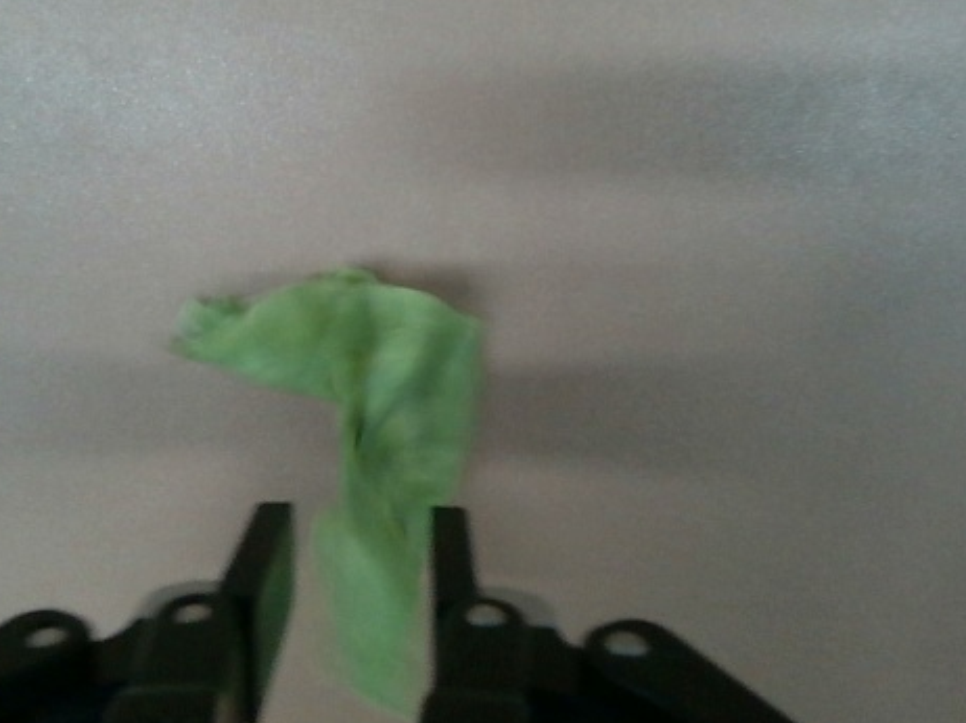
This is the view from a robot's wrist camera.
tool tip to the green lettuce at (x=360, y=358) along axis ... 50 mm
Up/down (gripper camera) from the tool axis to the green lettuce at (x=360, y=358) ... up
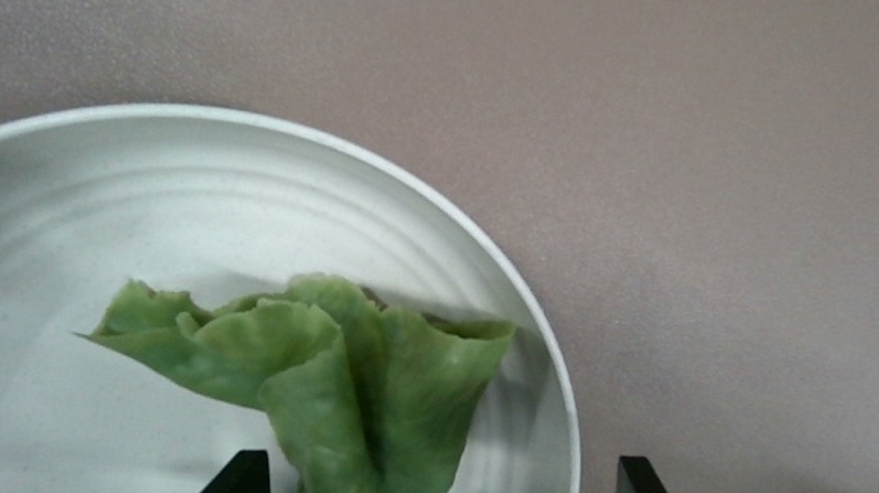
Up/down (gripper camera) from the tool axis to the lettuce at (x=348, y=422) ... up
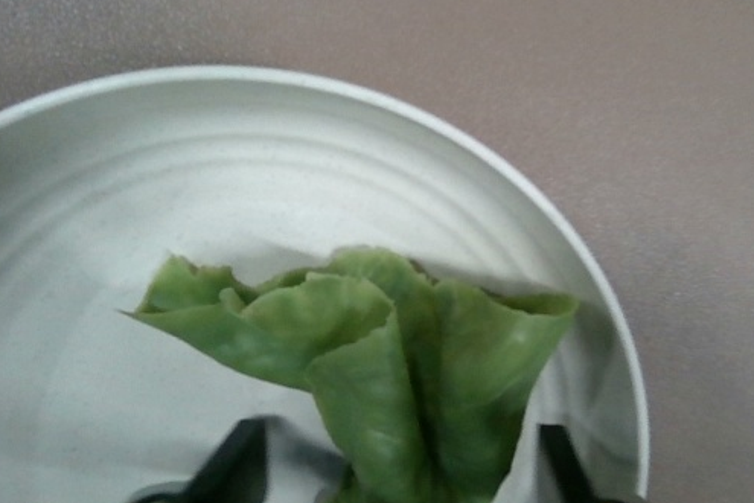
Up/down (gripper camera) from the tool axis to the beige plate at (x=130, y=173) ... up
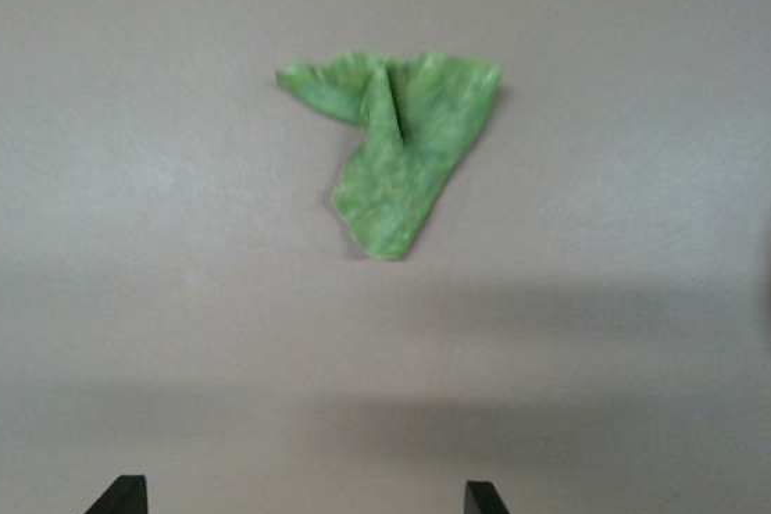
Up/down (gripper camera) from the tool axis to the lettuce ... up
